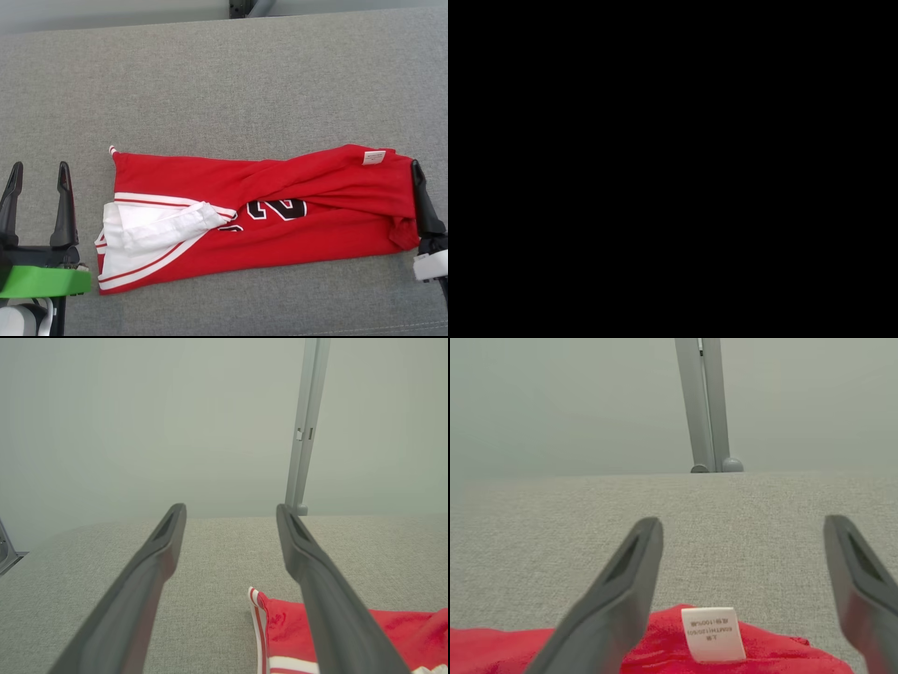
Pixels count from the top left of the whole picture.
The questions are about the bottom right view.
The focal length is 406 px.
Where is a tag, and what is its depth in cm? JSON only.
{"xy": [712, 634], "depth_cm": 19.5}
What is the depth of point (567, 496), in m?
0.428
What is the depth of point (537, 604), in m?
0.280
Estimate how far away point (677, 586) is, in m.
0.285
